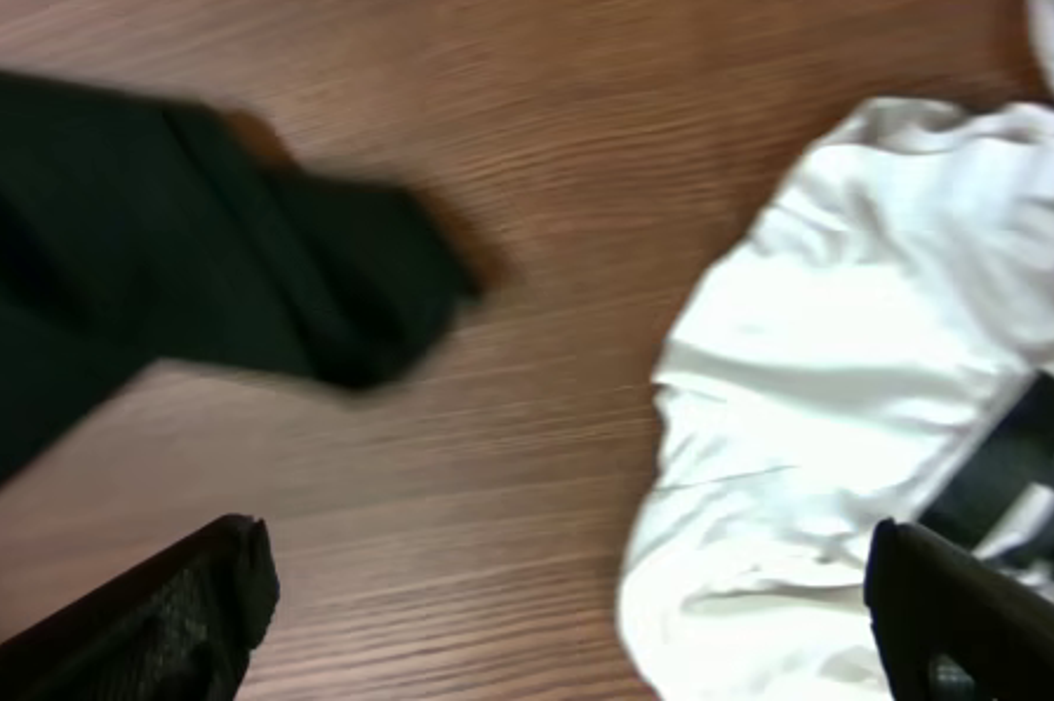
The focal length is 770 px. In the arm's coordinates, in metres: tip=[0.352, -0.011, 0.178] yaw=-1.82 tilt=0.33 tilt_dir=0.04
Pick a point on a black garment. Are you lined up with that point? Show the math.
Black garment: at (67, 241)
Where the gripper would land: (622, 312)
Error right in the picture ≈ -0.223 m
Error up in the picture ≈ 0.024 m
Picture right, in the arm's axes = (cos(yaw), sin(yaw)) = (cos(-1.82), sin(-1.82)) = (-0.247, -0.969)
Picture up, in the arm's axes = (-sin(yaw), cos(yaw)) = (0.969, -0.247)
Move = error right × picture right + error up × picture up = -0.223 × (-0.247, -0.969) + 0.024 × (0.969, -0.247) = (0.078, 0.210) m
Target = tip + move = (0.352, -0.011) + (0.078, 0.210) = (0.430, 0.199) m
Distance to move = √(0.078² + 0.210²) = 0.224 m
Lined up (within 0.02 m)? 0.224 ≥ 0.02, so no
